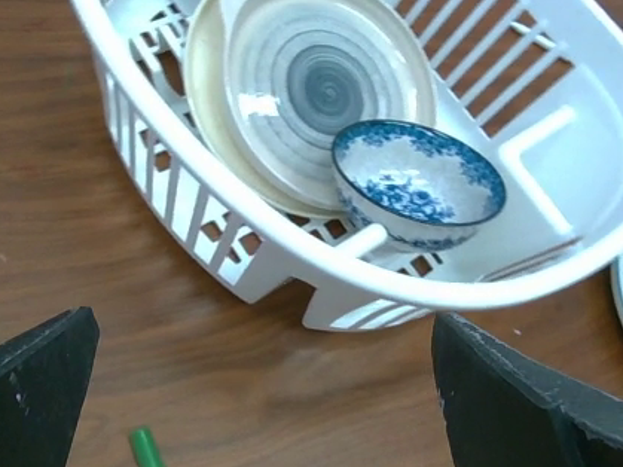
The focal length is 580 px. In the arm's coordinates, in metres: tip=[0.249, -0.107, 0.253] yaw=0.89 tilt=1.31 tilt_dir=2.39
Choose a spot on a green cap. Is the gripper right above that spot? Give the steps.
Green cap: pixel (143, 445)
Spot straight below the gripper: (166, 435)
Offset right in the picture ≈ -0.014 m
Offset up in the picture ≈ -0.007 m
Picture right, in the arm's axes = (cos(yaw), sin(yaw)) = (cos(0.89), sin(0.89)) = (0.629, 0.777)
Picture up, in the arm's axes = (-sin(yaw), cos(yaw)) = (-0.777, 0.629)
Move = offset right × picture right + offset up × picture up = -0.014 × (0.629, 0.777) + (-0.007) × (-0.777, 0.629) = (-0.003, -0.015) m
Target = tip + move = (0.249, -0.107) + (-0.003, -0.015) = (0.246, -0.122) m
Distance to move = √((-0.003)² + (-0.015)²) = 0.015 m
Lined up (within 0.02 m)? 0.015 < 0.02, so yes
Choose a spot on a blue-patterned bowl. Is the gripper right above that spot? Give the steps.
Blue-patterned bowl: pixel (411, 179)
Spot straight below the gripper: (166, 435)
Offset right in the picture ≈ 0.160 m
Offset up in the picture ≈ 0.182 m
Picture right, in the arm's axes = (cos(yaw), sin(yaw)) = (cos(0.89), sin(0.89)) = (0.629, 0.777)
Picture up, in the arm's axes = (-sin(yaw), cos(yaw)) = (-0.777, 0.629)
Move = offset right × picture right + offset up × picture up = 0.160 × (0.629, 0.777) + 0.182 × (-0.777, 0.629) = (-0.041, 0.239) m
Target = tip + move = (0.249, -0.107) + (-0.041, 0.239) = (0.208, 0.132) m
Distance to move = √((-0.041)² + 0.239²) = 0.242 m
Lined up (within 0.02 m)? 0.242 ≥ 0.02, so no
